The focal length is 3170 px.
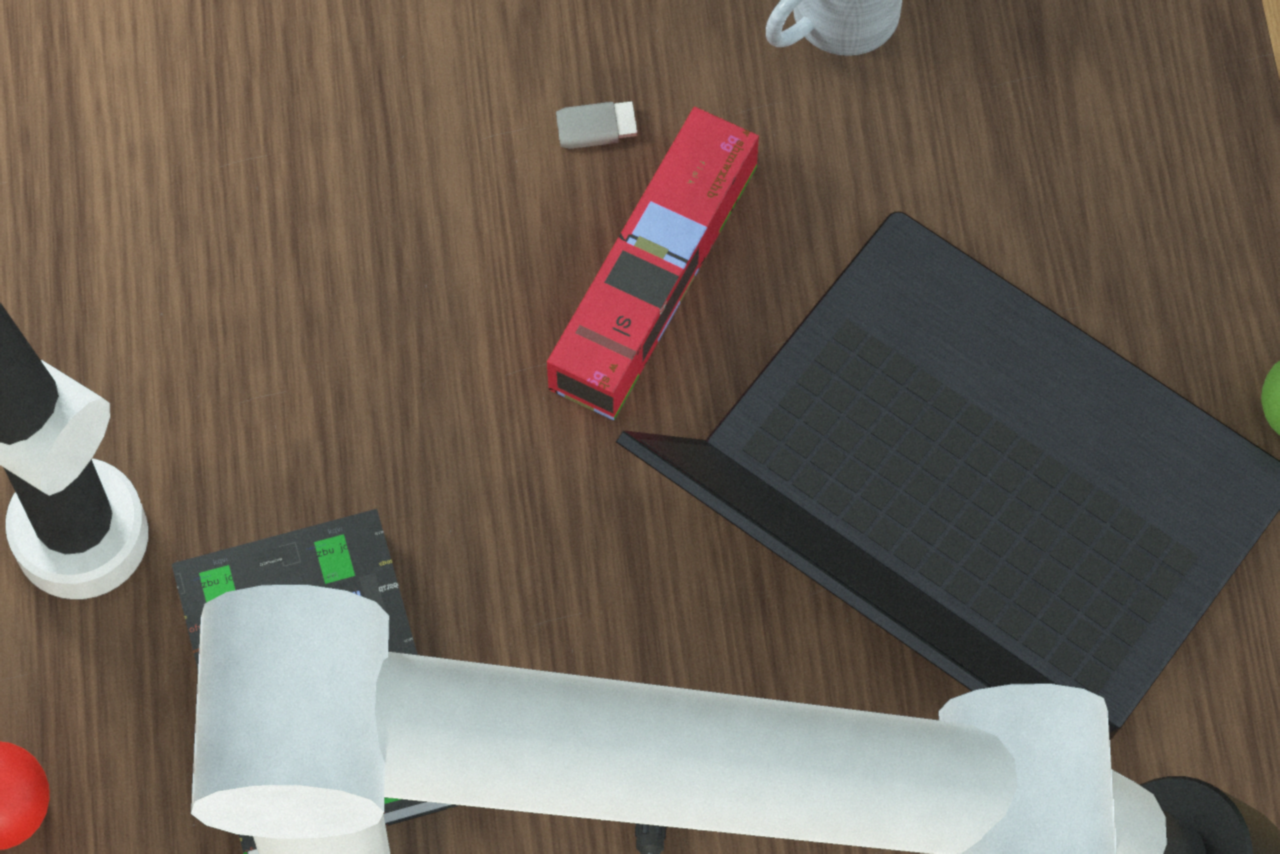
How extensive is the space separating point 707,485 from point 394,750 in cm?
63.8

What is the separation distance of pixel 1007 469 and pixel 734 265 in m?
0.221

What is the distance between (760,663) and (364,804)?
2.601 feet

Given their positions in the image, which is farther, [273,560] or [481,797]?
[273,560]

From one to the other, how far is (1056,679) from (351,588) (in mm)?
425

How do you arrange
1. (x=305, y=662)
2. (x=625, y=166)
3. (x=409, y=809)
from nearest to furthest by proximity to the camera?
(x=305, y=662) < (x=409, y=809) < (x=625, y=166)

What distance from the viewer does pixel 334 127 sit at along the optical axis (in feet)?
6.744

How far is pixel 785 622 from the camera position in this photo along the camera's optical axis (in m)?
1.922

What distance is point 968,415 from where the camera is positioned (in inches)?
77.22

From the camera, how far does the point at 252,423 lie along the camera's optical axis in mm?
1974

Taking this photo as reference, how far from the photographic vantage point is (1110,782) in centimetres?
129.5

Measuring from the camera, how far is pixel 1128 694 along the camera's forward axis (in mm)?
1892

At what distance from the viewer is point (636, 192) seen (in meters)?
2.037

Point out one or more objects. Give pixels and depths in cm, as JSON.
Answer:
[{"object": "plug", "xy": [595, 124], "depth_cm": 204.4}]

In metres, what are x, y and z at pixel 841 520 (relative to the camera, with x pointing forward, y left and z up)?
(1.935, -0.123, -0.057)

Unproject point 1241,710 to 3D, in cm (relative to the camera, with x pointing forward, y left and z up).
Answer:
(190.0, -36.0, -17.0)

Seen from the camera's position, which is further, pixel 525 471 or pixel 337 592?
pixel 525 471

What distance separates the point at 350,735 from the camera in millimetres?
1133
